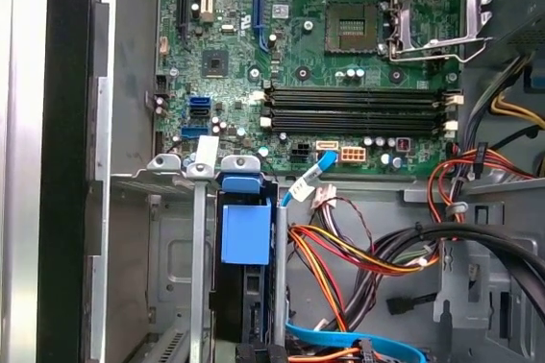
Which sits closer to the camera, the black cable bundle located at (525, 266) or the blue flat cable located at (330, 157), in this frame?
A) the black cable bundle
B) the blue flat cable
A) the black cable bundle
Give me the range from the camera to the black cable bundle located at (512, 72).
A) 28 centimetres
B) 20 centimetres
A) 28 centimetres
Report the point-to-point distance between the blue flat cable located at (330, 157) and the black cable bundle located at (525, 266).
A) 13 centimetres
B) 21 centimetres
A) 13 centimetres
